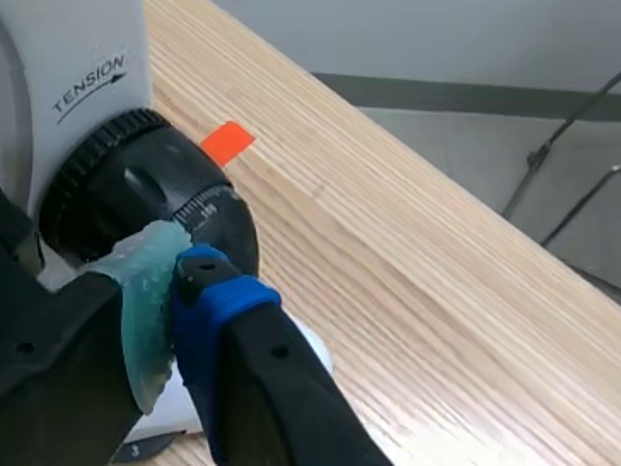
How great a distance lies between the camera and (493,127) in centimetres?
150.3

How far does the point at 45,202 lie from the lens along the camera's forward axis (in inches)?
7.57

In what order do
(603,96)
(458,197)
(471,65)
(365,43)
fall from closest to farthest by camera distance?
1. (458,197)
2. (365,43)
3. (471,65)
4. (603,96)

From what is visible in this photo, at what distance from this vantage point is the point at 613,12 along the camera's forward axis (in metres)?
1.268

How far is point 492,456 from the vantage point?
1.091 feet

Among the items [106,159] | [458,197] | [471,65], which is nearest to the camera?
[106,159]

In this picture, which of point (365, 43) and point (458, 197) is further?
point (365, 43)

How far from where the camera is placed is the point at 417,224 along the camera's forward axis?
0.395m

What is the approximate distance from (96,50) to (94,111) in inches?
0.80

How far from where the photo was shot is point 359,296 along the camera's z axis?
1.185 feet

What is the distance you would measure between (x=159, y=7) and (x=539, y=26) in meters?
1.038

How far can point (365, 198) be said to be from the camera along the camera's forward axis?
396mm

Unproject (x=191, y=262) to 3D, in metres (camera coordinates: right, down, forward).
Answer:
(-0.021, 0.005, 0.118)

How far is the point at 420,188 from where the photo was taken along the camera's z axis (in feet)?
1.345

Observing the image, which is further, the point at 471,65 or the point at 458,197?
the point at 471,65

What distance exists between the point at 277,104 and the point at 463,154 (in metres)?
1.080

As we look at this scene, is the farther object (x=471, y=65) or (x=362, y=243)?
(x=471, y=65)

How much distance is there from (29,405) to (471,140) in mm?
1454

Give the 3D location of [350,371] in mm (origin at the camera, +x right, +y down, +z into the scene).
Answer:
(20, 69, 337)

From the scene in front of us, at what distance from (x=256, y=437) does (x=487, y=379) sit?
0.290 metres

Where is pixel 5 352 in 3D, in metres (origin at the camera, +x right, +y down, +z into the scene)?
(-0.040, 0.016, 0.084)

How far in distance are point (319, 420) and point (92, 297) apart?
0.141ft

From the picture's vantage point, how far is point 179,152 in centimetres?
20.0
